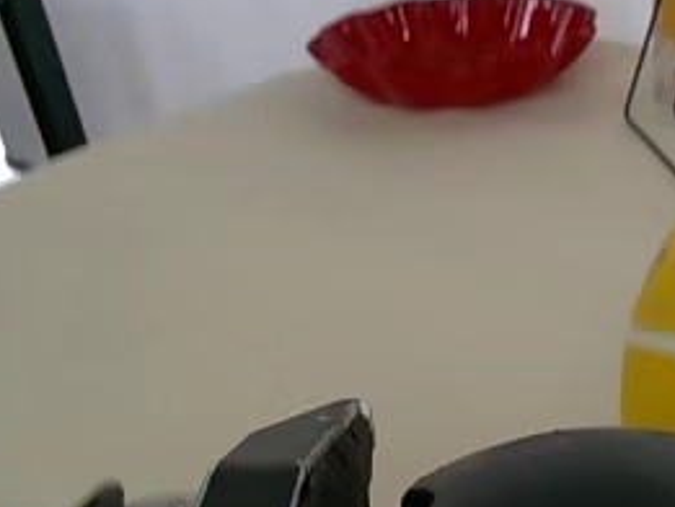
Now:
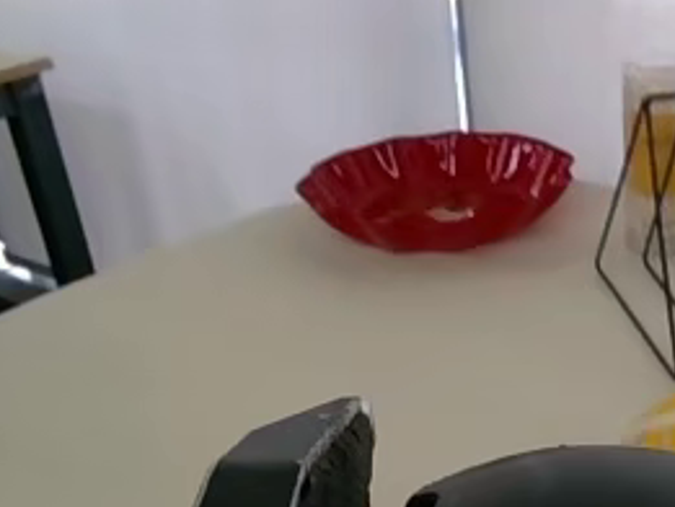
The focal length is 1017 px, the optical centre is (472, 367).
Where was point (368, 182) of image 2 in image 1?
[379, 44]
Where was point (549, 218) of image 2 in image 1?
[572, 74]
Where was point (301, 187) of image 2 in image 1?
[311, 47]
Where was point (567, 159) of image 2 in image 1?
[589, 13]
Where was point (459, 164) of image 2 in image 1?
[473, 25]
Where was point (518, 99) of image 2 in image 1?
out of view
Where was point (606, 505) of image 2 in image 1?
on the gripper
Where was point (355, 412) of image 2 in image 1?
on the gripper
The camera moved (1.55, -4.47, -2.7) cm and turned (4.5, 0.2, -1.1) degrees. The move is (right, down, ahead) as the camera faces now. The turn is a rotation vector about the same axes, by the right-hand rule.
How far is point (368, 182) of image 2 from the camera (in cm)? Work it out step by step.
Match in image 1: (379, 44)
Lens distortion: small
Without the rotation = (379, 44) rotated by (-4.5, -0.2, 1.1) degrees = (383, 128)
Disparity in y = 128 − 182 = -54 px
Pixels from centre = 128 − 367 = -239 px
Depth = (focal length × move down − pixels from centre × move ahead) ÷ disparity = (1017 × (-4.47) − (-239) × (-2.7)) ÷ (-54) = (-4545.99 − 645.3) ÷ (-54) = -5191.29 ÷ (-54) = 96.1 cm
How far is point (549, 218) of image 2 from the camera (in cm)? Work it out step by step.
Match in image 1: (572, 74)
Lens distortion: small
Without the rotation = (572, 74) rotated by (-4.5, -0.2, 1.1) degrees = (571, 161)
Disparity in y = 161 − 218 = -57 px
Pixels from centre = 161 − 367 = -206 px
Depth = (focal length × move down − pixels from centre × move ahead) ÷ disparity = (1017 × (-4.47) − (-206) × (-2.7)) ÷ (-57) = (-4545.99 − 556.2) ÷ (-57) = -5102.19 ÷ (-57) = 89.5 cm
